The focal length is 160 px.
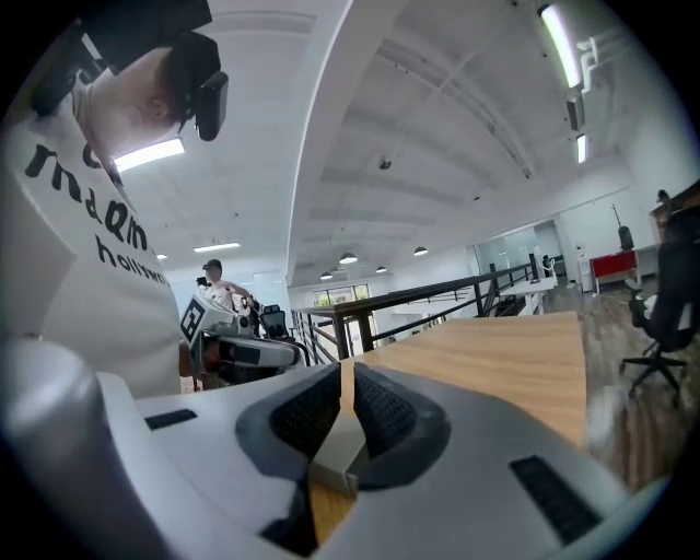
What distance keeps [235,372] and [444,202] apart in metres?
5.993

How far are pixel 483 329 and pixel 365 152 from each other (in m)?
3.078

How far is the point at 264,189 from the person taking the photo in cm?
292.7

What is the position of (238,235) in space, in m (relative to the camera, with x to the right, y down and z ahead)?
(-3.169, -1.344, 4.290)

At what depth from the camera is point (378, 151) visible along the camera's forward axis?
2.452 metres

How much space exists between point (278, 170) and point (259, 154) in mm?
464

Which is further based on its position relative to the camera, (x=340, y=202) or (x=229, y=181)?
(x=340, y=202)

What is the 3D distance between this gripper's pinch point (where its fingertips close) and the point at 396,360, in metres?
0.637

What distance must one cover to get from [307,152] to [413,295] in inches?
52.72

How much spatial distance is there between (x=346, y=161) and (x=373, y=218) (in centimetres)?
246.1

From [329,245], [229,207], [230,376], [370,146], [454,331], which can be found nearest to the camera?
[230,376]

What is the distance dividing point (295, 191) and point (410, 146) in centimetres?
239.4

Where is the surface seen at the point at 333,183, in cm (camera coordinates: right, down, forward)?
(-28.2, -203.2, 312.8)

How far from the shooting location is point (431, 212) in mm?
5127

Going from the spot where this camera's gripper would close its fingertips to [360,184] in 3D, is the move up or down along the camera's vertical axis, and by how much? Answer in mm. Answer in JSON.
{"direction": "up", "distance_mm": 2175}

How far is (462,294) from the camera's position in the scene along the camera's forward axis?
5.335m

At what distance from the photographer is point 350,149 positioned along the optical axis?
234.4cm

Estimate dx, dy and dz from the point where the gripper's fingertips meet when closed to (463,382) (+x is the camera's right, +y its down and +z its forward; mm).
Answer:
(324, 222, 248)

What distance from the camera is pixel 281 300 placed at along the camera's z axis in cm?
475.6

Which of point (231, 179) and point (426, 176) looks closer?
point (231, 179)

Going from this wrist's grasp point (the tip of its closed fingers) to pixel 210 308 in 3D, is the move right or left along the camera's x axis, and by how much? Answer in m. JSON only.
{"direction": "left", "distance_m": 0.184}

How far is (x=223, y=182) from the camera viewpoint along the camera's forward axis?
7.781ft

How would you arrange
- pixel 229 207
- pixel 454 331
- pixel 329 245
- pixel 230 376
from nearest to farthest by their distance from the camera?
pixel 230 376, pixel 454 331, pixel 229 207, pixel 329 245

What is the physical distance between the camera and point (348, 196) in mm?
3646

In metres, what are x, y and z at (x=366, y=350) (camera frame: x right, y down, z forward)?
(0.120, 0.412, 0.937)

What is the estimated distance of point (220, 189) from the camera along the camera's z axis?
2507 mm

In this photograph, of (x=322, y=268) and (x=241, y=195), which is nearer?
(x=241, y=195)
